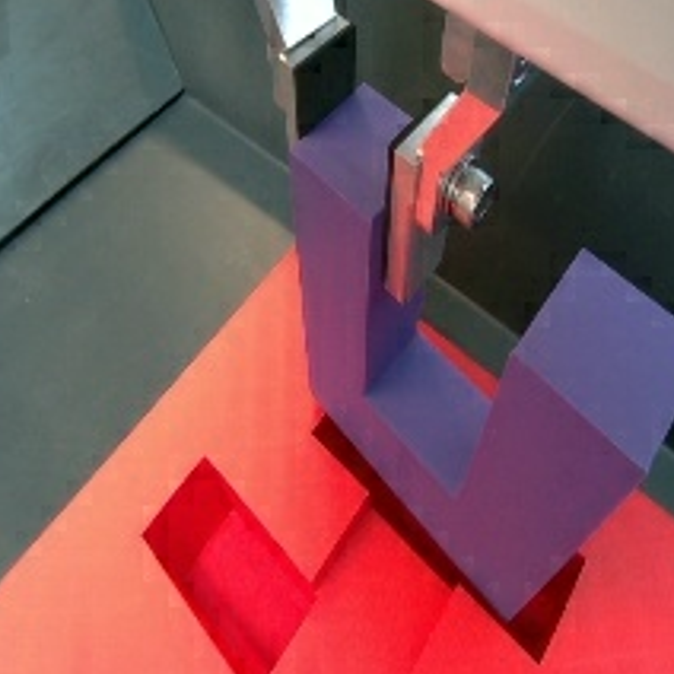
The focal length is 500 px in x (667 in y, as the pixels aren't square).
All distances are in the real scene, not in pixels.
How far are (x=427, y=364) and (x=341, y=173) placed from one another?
0.073 metres

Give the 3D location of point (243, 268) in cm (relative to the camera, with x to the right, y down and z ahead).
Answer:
(-6.1, -3.4, 32.5)

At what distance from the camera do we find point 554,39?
68 millimetres

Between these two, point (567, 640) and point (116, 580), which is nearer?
point (567, 640)

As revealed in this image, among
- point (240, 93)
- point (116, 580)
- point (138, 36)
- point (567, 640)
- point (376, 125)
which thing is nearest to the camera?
point (376, 125)

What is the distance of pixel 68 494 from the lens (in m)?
0.266

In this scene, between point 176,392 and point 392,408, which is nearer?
point 392,408

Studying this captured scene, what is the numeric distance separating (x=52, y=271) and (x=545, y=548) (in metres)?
0.336

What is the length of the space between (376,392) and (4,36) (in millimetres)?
366

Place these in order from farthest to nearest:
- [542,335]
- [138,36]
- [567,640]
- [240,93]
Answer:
[138,36] → [240,93] → [567,640] → [542,335]

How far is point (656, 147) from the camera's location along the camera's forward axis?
0.206m

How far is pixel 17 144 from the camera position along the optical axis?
361mm

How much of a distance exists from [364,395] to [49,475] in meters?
0.197

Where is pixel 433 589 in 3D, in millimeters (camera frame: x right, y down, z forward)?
(36, 71, 186)

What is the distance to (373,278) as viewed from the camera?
14.0cm

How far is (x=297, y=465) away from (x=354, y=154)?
0.347 feet

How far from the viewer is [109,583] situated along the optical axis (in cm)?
18.9

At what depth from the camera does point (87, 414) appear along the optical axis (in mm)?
287

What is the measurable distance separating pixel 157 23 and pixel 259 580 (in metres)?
0.354

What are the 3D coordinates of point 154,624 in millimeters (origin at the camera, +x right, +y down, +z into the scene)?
(-67, 79, 181)

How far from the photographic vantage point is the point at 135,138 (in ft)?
1.308

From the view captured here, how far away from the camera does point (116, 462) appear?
0.212 m

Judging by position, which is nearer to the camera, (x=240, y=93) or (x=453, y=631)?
(x=453, y=631)
